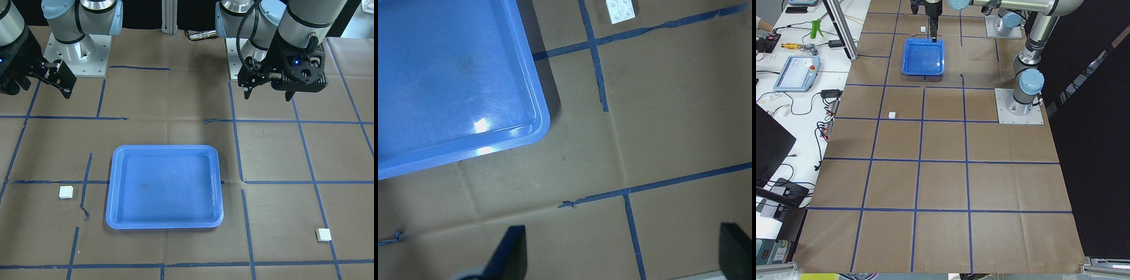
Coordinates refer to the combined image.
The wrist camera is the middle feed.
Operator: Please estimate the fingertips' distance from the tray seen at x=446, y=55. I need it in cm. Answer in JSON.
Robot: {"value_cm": 39.2}
